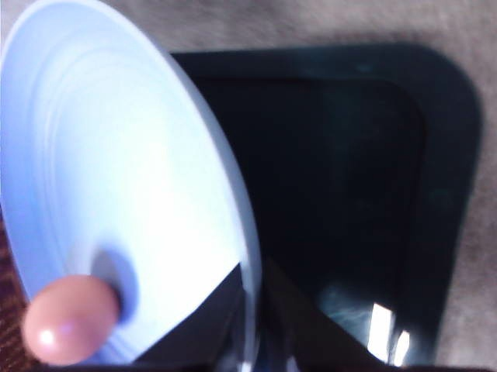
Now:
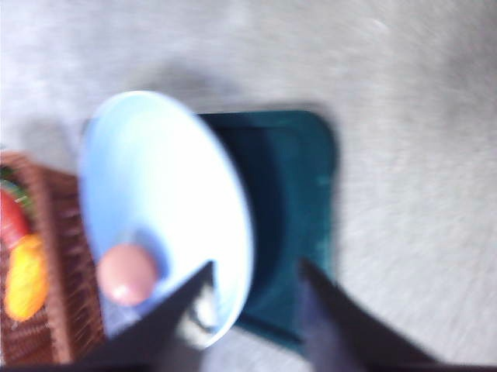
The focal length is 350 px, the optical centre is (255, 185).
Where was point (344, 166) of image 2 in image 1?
[483, 166]
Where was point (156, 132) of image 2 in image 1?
[105, 82]
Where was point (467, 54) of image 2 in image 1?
out of view
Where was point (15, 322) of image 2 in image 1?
out of view
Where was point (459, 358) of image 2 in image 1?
out of view
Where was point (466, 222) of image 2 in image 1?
out of view
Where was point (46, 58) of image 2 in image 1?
out of view
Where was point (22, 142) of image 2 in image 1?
out of view
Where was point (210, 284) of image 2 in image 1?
on the gripper
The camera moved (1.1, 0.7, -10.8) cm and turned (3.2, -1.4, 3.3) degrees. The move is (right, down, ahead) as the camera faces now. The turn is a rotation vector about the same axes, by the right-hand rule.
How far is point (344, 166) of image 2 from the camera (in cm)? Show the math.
In image 1: (483, 166)
Lens distortion: small
Without the rotation = (483, 166) rotated by (-3.2, 1.4, -3.3) degrees = (494, 172)
Parallax in x = 494 - 344 = 150 px
Pixels from centre = 494 - 255 = 239 px
Depth = (focal length * move right - pixels from centre * move ahead) / parallax = (350 * 1.1 - 239 * (-10.8)) / 150 = (385 - (-2581.2)) / 150 = 2966.2 / 150 = 19.8 cm
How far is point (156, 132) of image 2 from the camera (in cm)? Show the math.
In image 1: (105, 82)
Lens distortion: small
Without the rotation = (105, 82) rotated by (-3.2, 1.4, -3.3) degrees = (112, 112)
Parallax in x = 112 - 156 = -44 px
Pixels from centre = 112 - 255 = -143 px
Depth = (focal length * move right - pixels from centre * move ahead) / parallax = (350 * 1.1 - (-143) * (-10.8)) / (-44) = (385 - 1544.4) / (-44) = -1159.4 / (-44) = 26.4 cm
